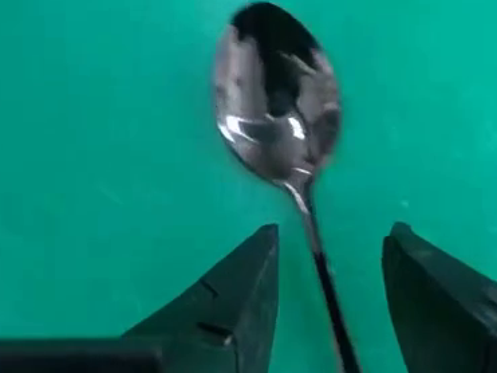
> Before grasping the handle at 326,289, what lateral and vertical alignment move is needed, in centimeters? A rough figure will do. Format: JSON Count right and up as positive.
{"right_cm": 0, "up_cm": -2}
